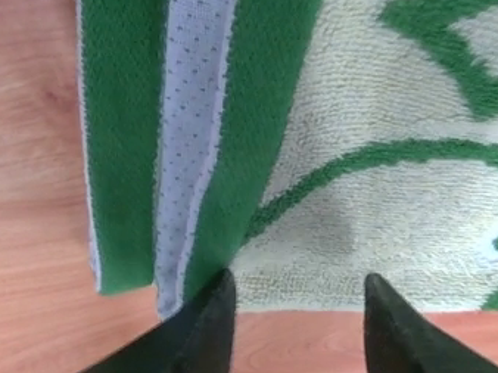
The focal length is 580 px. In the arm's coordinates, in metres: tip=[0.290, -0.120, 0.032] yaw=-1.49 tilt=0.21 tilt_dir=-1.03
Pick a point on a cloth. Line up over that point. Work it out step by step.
Cloth: pixel (488, 80)
Spot straight below the gripper: (291, 258)
Gap right in the image ≈ 0.041 m
Gap up in the image ≈ 0.054 m
Image right, in the arm's axes = (cos(yaw), sin(yaw)) = (cos(-1.49), sin(-1.49)) = (0.081, -0.997)
Image up, in the arm's axes = (-sin(yaw), cos(yaw)) = (0.997, 0.081)
Move = gap right · image right + gap up · image up = 0.041 · (0.081, -0.997) + 0.054 · (0.997, 0.081) = (0.057, -0.037) m
New position = tip + move = (0.290, -0.120) + (0.057, -0.037) = (0.347, -0.157) m
Length of the move = √(0.057² + (-0.037)²) = 0.068 m
Lined up before moving (within 0.02 m)? 0.068 ≥ 0.02, so no
